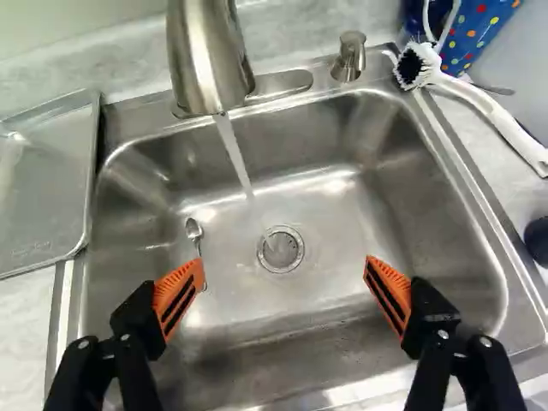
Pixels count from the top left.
1. Am I right that the drain @ (282,260) is wider than 0.06 meters?
Yes.
2. Kindly provide the distance between the white-handled brush @ (417,68) and the drain @ (282,260). In m, please.
0.434 meters.
3. Find the distance between the white-handled brush @ (417,68) and the camera. In m, please.
0.316 meters.
